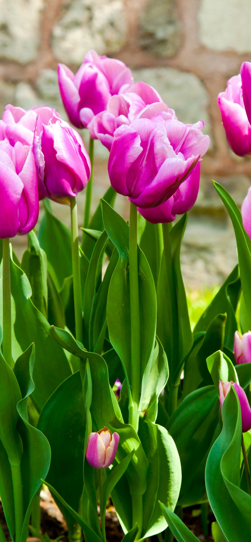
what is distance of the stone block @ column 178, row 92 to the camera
1518 mm.

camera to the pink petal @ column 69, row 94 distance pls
675 mm.

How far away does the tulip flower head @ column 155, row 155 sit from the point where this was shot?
502 mm.

